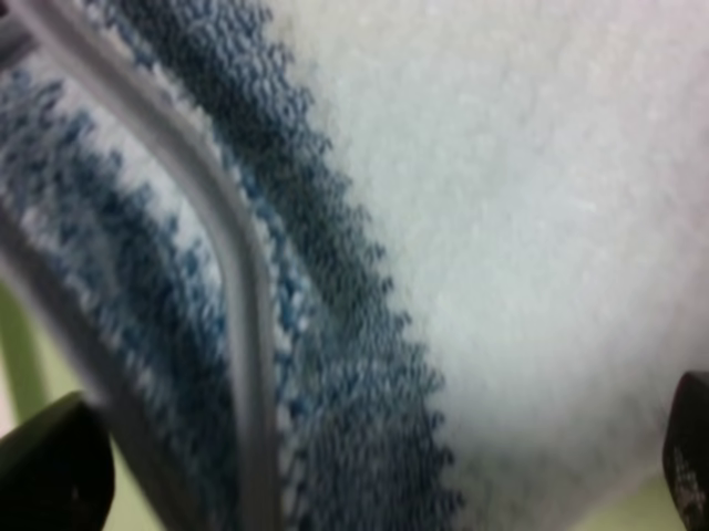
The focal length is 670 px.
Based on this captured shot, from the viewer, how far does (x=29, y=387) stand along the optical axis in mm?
241

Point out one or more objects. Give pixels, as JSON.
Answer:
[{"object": "cloth", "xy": [499, 221]}]
